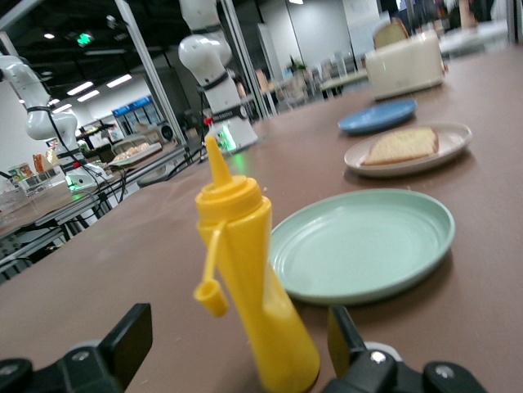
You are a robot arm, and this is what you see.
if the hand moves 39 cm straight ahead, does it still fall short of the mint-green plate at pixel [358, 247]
No.
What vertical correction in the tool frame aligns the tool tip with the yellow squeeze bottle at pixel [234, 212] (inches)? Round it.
It's 2 in up.
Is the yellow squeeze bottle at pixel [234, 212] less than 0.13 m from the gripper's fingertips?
Yes.
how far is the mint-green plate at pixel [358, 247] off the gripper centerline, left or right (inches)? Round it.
4 in right, approximately.
